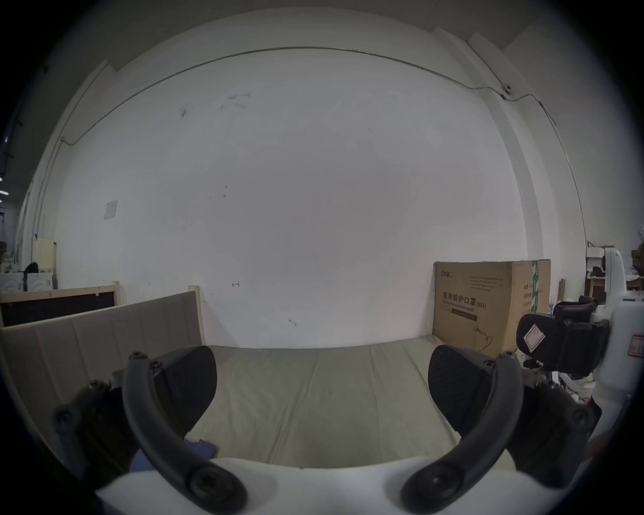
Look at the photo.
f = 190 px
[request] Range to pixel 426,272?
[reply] 1.13 m.
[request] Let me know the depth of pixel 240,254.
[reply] 1.05 m.
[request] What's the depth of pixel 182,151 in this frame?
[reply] 1.04 m.
